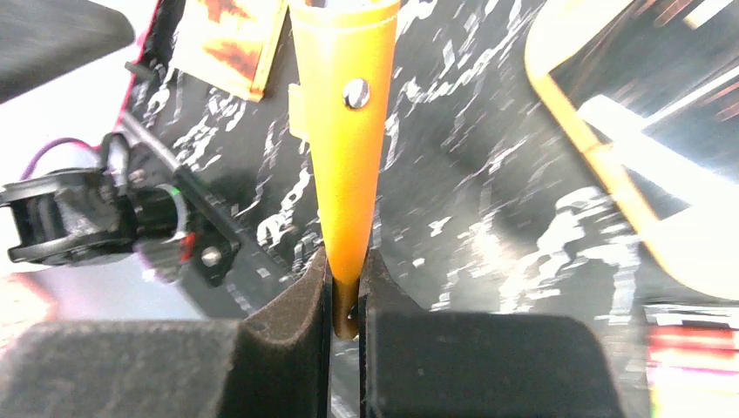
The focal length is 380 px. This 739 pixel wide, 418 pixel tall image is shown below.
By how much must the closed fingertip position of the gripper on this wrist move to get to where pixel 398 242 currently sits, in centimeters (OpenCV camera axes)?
(3.1, 0.7, 16.4)

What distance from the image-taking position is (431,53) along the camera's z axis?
286mm

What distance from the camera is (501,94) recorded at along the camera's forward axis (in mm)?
267

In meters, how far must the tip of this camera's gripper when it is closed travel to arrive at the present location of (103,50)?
0.144

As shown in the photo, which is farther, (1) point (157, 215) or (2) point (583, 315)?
(1) point (157, 215)

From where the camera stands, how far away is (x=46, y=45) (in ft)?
0.515

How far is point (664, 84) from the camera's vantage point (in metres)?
0.201

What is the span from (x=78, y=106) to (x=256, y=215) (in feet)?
0.844

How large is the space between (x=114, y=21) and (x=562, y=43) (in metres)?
0.235

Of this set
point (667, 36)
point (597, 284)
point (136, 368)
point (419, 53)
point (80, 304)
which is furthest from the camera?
point (80, 304)

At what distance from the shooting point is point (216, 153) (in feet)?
1.308

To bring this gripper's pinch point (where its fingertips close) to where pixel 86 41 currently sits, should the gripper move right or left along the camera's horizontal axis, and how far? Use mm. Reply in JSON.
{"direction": "left", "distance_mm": 115}

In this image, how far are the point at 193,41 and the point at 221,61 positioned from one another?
43 mm

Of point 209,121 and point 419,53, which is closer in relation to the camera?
point 419,53

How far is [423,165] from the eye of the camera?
0.298 m

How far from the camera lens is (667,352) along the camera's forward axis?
9.21 inches

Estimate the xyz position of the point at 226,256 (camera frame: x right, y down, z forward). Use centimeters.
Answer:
(-15.3, 4.6, 40.2)

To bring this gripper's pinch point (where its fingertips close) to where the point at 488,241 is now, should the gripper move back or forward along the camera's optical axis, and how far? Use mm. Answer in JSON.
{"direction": "forward", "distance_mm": 132}

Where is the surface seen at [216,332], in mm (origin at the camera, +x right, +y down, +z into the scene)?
(-13, 10, 32)

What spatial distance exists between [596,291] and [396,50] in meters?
0.229

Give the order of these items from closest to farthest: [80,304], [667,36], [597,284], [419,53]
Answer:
[667,36], [597,284], [419,53], [80,304]

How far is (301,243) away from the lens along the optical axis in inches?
14.15

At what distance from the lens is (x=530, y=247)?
268 millimetres

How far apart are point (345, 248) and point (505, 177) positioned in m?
0.199

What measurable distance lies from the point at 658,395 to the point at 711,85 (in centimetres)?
19.0

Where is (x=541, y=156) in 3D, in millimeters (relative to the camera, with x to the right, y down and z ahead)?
(118, -39, 259)
